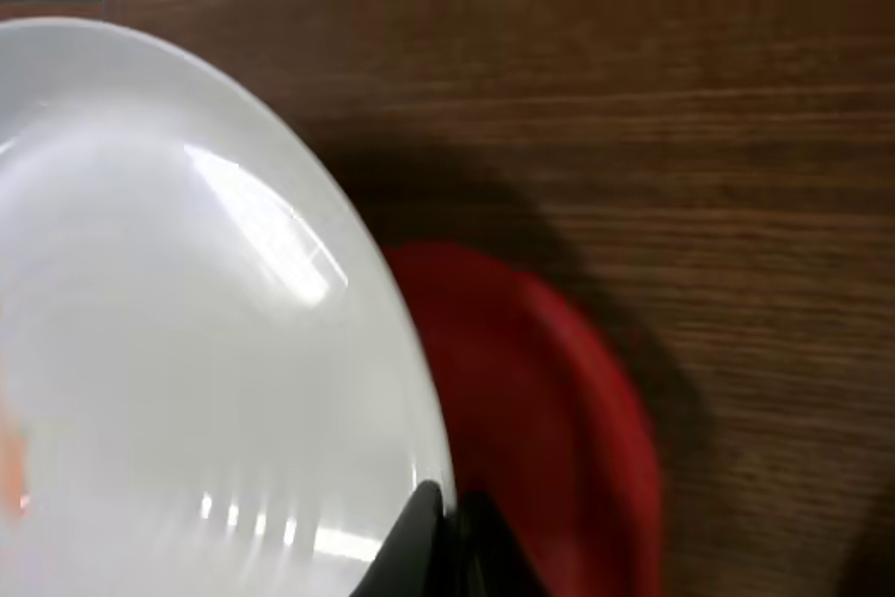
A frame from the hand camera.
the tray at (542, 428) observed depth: 11.5 cm
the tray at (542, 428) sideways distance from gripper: right: 1.9 cm
